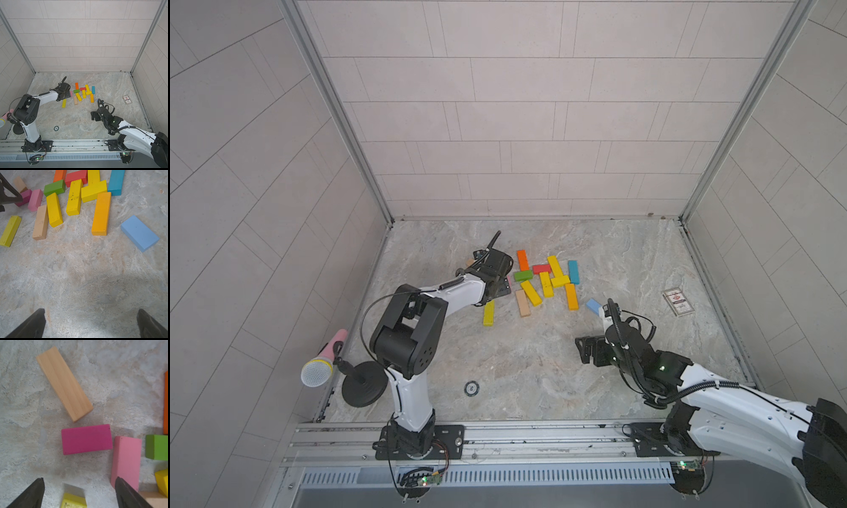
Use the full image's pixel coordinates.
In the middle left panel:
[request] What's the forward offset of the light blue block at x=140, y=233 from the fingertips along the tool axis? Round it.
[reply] Approx. 10 centimeters.
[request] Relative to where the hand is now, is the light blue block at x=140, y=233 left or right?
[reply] Right.
